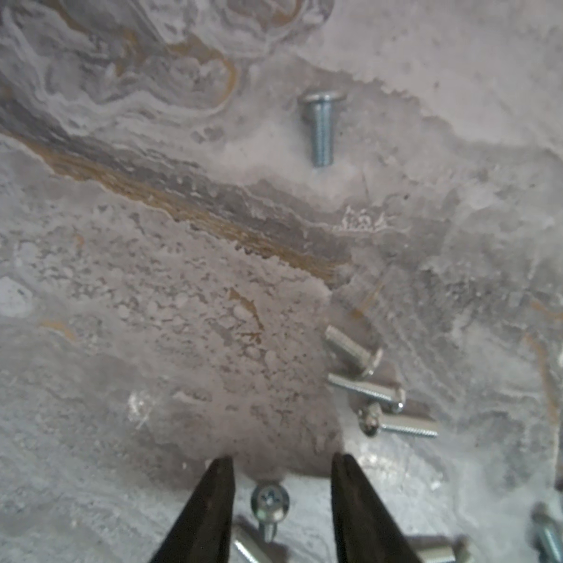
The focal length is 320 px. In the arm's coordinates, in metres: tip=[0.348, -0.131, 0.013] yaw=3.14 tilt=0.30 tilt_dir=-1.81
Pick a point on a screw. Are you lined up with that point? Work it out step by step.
Screw: at (316, 100)
Going straight down, the gripper lands at: (282, 464)
Gap right in the image ≈ 0.008 m
Gap up in the image ≈ 0.093 m
Image right, in the arm's axes = (cos(yaw), sin(yaw)) = (cos(3.14), sin(3.14)) = (-1.000, 0.002)
Image up, in the arm's axes = (-sin(yaw), cos(yaw)) = (-0.002, -1.000)
Move = gap right · image right + gap up · image up = 0.008 · (-1.000, 0.002) + 0.093 · (-0.002, -1.000) = (-0.008, -0.093) m
New position = tip + move = (0.348, -0.131) + (-0.008, -0.093) = (0.340, -0.224) m
Distance to move = √((-0.008)² + (-0.093)²) = 0.093 m
Lined up (within 0.02 m)? 0.093 ≥ 0.02, so no
